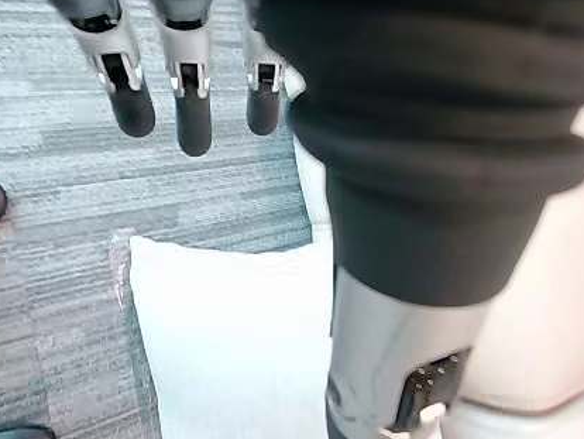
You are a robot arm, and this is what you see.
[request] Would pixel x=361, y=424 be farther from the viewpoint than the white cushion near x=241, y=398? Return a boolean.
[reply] False
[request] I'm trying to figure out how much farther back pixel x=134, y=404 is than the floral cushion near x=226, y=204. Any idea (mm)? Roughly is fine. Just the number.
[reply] Can't see any floral cushion
